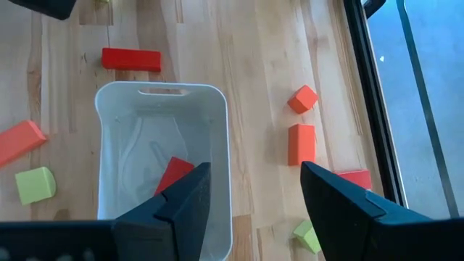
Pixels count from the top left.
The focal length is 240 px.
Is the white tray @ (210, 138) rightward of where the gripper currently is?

No.

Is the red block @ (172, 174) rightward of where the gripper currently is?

No.

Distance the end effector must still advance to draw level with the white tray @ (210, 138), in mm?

Roughly 217 mm.

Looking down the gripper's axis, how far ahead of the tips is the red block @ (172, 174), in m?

Roughly 0.172 m.

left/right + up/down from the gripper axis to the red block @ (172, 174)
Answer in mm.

Left: 94 mm, then down: 105 mm.

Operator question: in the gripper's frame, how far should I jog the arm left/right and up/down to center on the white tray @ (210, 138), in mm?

Left: 48 mm, then down: 72 mm.

